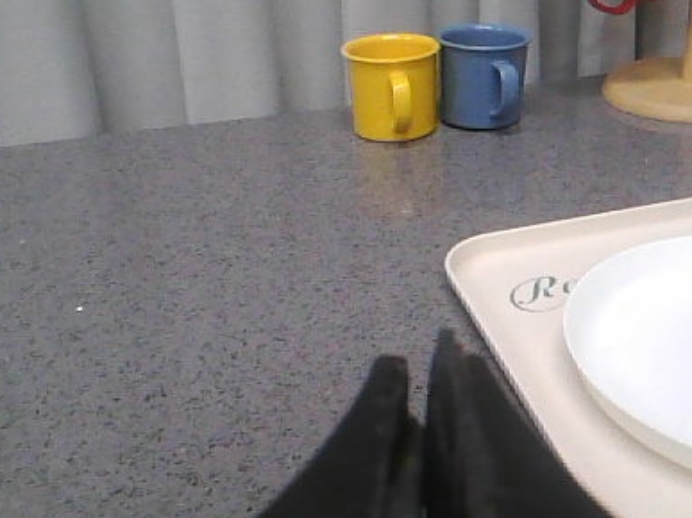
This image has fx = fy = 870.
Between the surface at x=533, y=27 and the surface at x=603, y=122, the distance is 0.130 metres.
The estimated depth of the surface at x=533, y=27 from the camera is 0.764 metres.
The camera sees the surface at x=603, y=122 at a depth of 0.688 metres.
